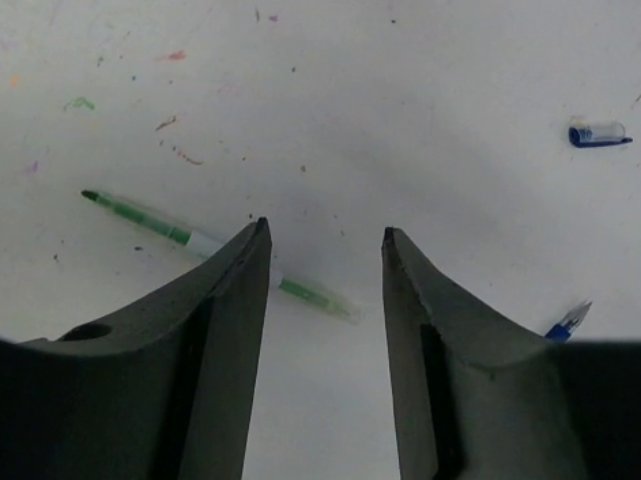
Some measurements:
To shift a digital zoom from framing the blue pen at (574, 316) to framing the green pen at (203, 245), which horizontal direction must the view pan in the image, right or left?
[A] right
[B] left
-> B
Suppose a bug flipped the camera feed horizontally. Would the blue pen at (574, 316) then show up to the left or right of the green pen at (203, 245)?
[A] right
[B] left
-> B
